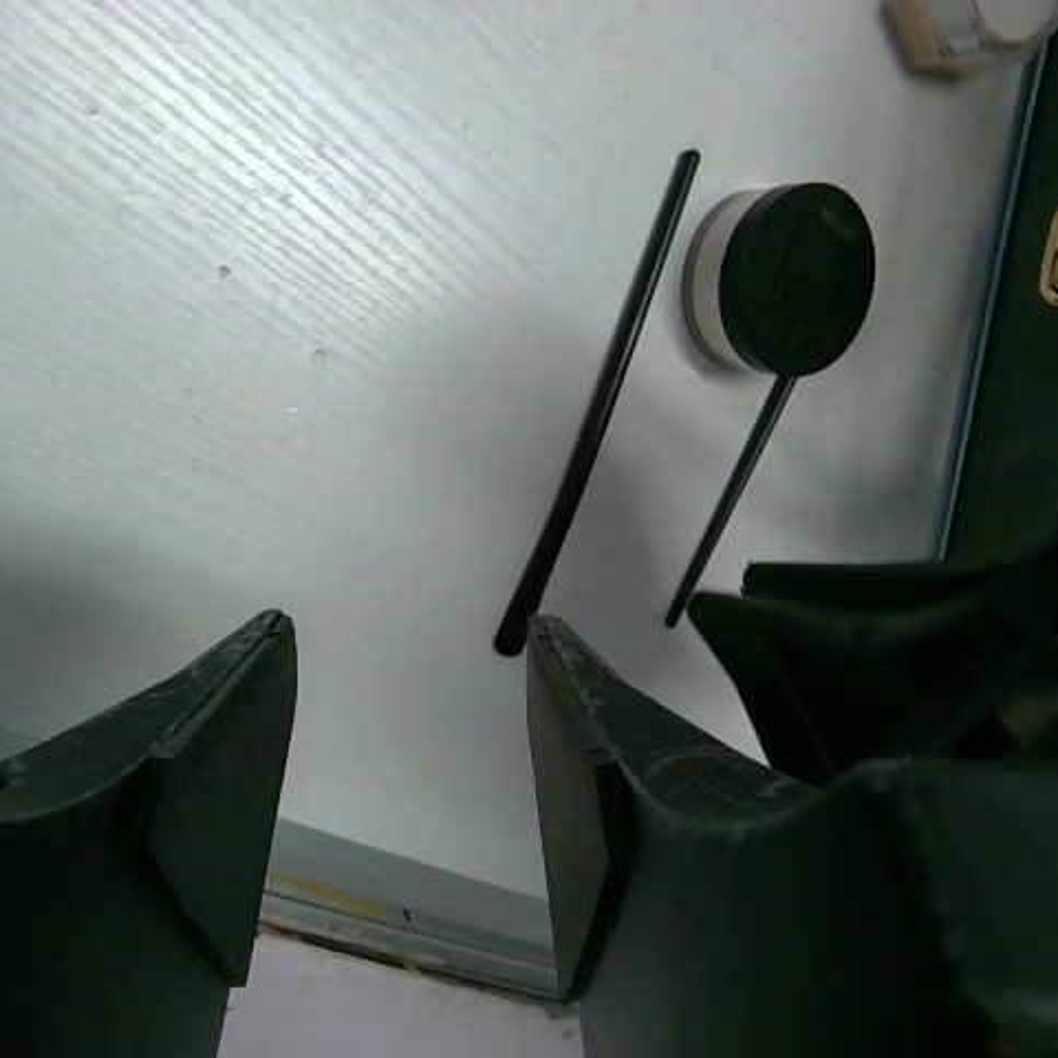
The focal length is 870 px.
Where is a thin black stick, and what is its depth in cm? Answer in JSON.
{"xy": [536, 574], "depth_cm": 29.5}
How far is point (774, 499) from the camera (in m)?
0.338
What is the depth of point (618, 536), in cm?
30.9
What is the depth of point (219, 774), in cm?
10.0
